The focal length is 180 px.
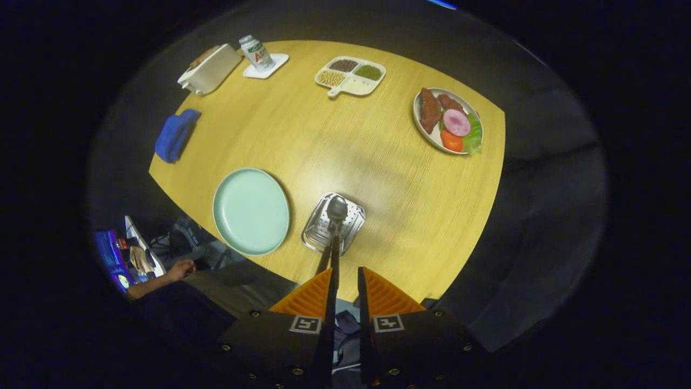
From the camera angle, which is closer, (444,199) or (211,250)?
(444,199)

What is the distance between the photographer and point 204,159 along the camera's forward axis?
13.99 inches

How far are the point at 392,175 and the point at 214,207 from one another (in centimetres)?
41.5

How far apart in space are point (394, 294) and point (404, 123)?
37.2 centimetres

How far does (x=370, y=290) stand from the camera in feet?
0.35

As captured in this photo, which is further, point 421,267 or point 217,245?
point 217,245

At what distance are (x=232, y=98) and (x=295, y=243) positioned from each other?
50.7cm

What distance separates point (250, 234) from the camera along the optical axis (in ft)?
1.17

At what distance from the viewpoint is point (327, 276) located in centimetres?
12.7

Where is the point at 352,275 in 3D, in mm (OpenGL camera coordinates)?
(7, -189, -366)

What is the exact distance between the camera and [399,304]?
0.09m

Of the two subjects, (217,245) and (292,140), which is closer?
(292,140)

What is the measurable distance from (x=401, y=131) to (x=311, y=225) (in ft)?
0.94

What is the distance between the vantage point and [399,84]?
0.34 meters

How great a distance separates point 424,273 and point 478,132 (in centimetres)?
40.6

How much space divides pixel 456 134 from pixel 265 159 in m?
0.43

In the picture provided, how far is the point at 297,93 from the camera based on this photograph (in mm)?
344

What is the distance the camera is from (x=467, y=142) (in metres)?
0.31

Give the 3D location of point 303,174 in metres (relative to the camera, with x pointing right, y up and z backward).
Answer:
(-0.097, 0.066, -0.357)

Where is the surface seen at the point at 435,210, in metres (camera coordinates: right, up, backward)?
(0.183, -0.022, -0.346)

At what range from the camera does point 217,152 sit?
355mm
